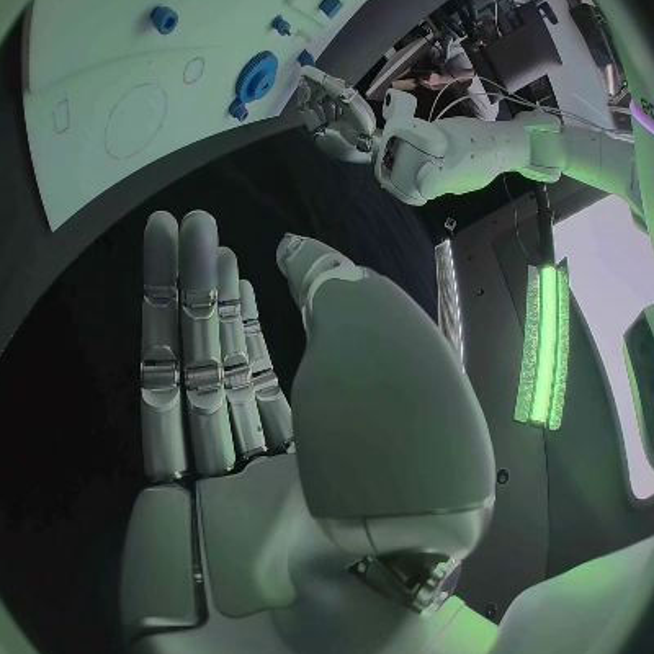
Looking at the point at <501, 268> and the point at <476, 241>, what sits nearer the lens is the point at <501, 268>.
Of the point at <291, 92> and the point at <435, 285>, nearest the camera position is the point at <291, 92>.
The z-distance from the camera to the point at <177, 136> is 0.17 m.
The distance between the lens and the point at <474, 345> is 1.69 m.
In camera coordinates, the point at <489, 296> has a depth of 1.81 m.
